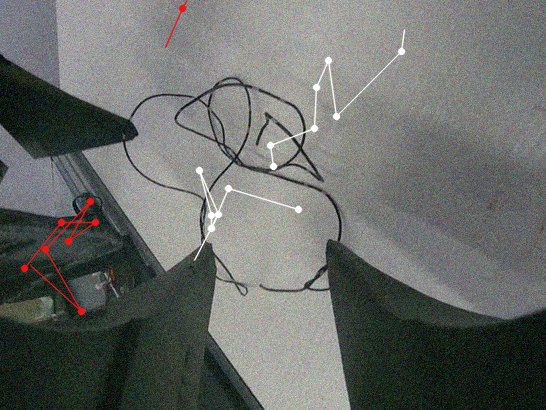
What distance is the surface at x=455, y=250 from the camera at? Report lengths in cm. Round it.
approx. 14 centimetres
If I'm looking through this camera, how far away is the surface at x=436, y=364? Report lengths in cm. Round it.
approx. 5 centimetres
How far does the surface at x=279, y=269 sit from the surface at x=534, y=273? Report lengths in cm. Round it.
approx. 14 centimetres
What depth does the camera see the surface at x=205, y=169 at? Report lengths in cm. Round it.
approx. 26 centimetres
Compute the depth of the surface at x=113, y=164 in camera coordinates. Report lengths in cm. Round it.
approx. 42 centimetres
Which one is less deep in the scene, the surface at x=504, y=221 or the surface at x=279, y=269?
the surface at x=504, y=221
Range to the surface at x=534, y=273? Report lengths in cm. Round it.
approx. 12 centimetres
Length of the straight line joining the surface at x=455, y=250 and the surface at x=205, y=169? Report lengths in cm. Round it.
approx. 19 centimetres
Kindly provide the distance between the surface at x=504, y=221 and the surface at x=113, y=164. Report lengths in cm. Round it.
approx. 42 centimetres
